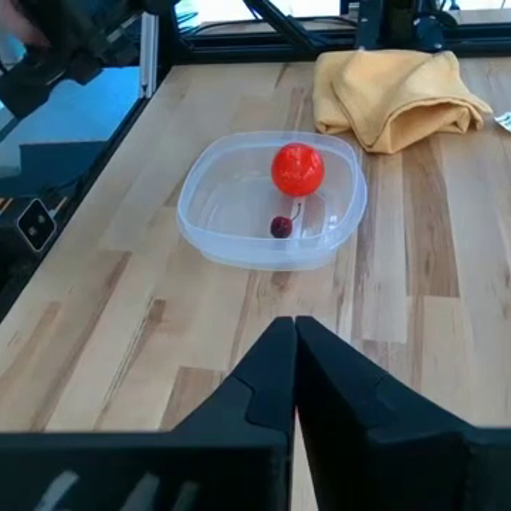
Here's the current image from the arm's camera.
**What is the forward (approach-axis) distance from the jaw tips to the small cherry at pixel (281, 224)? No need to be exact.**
Roughly 34 cm

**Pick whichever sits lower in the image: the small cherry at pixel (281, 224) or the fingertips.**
The fingertips

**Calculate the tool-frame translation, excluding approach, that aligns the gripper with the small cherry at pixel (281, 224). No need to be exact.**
2 cm to the right and 7 cm down

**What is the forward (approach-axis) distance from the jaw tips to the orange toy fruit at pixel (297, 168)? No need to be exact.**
Roughly 36 cm

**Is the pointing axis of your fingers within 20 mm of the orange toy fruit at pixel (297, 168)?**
No

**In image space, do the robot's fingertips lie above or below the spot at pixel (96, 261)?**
Below

